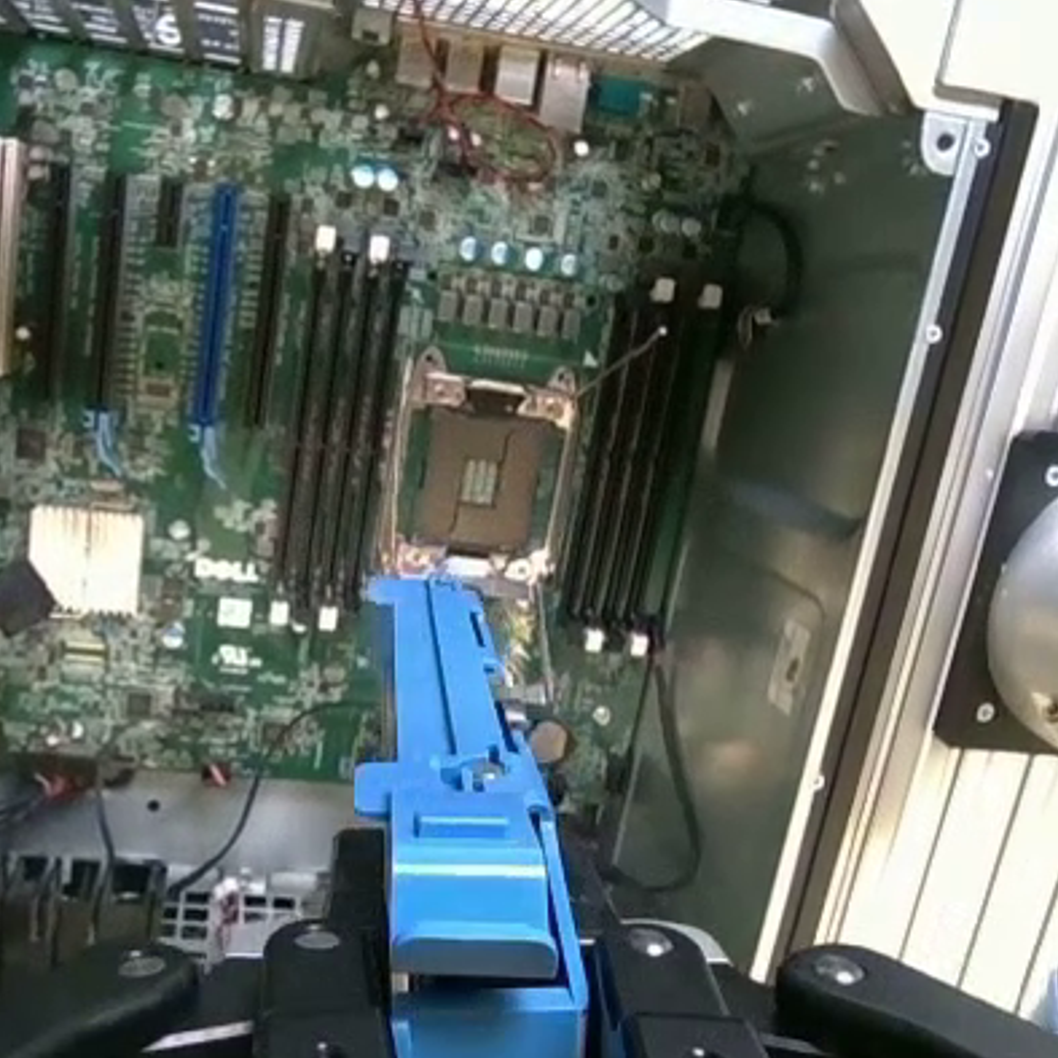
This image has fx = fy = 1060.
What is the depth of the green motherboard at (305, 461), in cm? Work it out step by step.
True size ≈ 29.0 cm
Edge pixels: (285, 775), (330, 79)
Size in pixels = √((330 - 285)² + (775 - 79)²) = 697 px
Depth = focal length · true size / size in pixels = 1060 · 29.0 / 697 = 44.1 cm
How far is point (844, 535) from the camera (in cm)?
33.0
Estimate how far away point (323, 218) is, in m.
0.413
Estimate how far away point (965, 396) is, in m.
0.302
